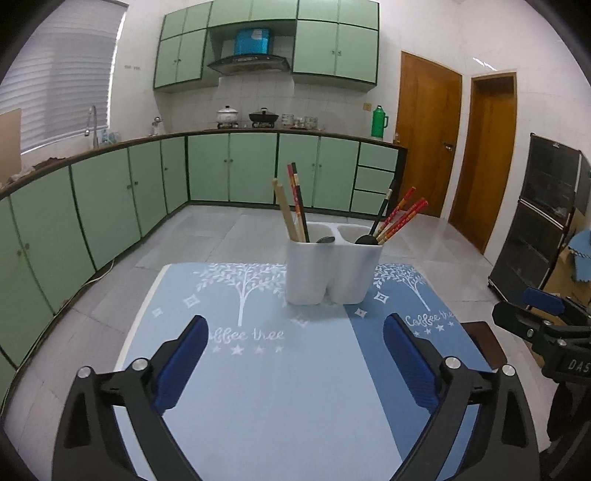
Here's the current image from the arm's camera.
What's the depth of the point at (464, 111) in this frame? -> 1.82 meters
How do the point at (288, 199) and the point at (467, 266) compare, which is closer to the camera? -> The point at (467, 266)
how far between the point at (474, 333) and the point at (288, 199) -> 1.88 meters
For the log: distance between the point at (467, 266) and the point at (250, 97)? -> 2.77 meters
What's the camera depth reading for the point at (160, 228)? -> 1.70 meters
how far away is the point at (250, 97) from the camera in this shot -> 2.09 meters
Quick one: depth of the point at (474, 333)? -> 0.64 meters
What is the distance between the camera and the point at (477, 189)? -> 1.99 meters
